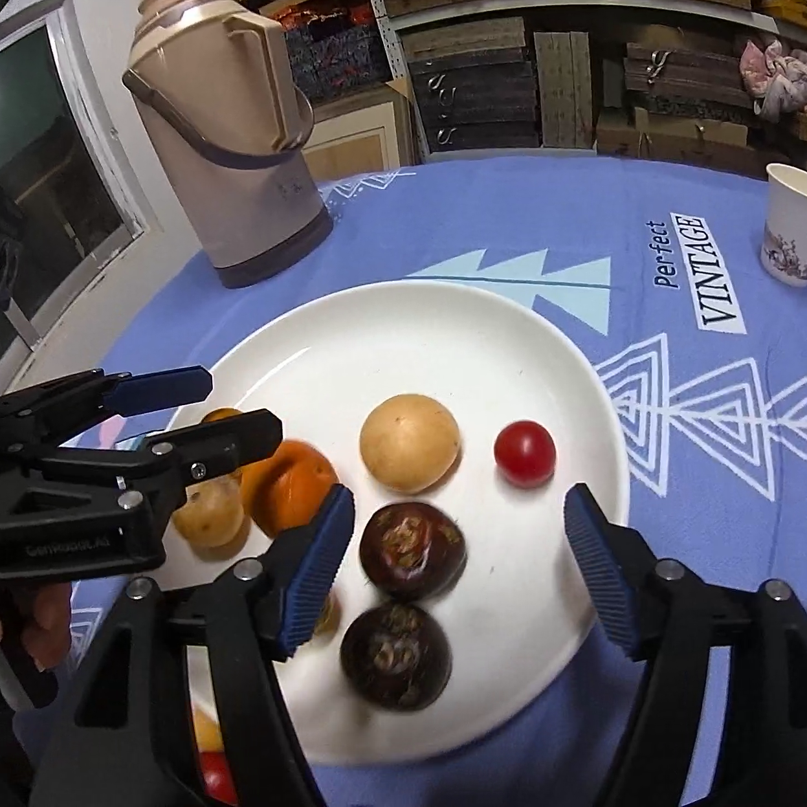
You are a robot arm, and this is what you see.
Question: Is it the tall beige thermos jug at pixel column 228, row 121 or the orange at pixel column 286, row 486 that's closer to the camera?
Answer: the orange

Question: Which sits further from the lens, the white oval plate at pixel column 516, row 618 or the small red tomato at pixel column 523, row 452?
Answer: the small red tomato

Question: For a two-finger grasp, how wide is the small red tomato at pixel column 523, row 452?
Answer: approx. 2.5 centimeters

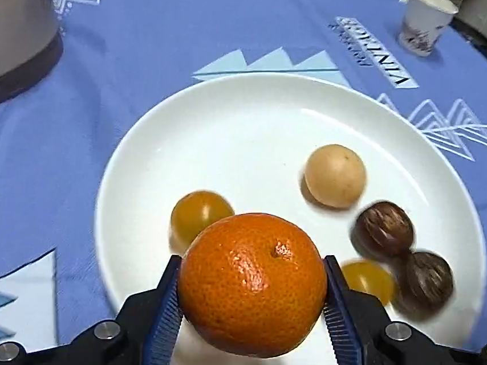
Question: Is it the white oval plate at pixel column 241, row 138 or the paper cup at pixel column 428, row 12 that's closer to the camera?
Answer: the white oval plate

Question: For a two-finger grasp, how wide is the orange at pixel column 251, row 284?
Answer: approx. 4.3 centimeters

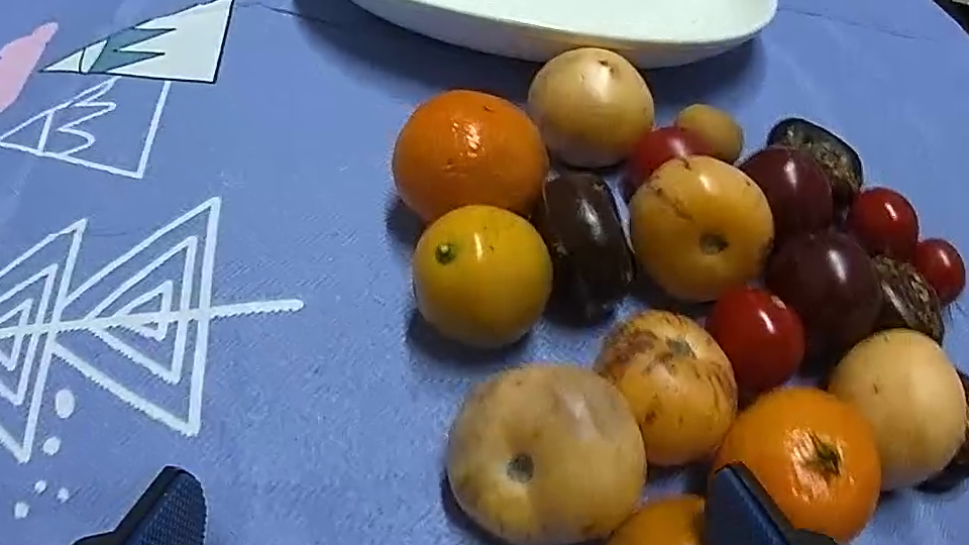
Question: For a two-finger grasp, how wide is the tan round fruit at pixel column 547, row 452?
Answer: approx. 4.3 centimeters

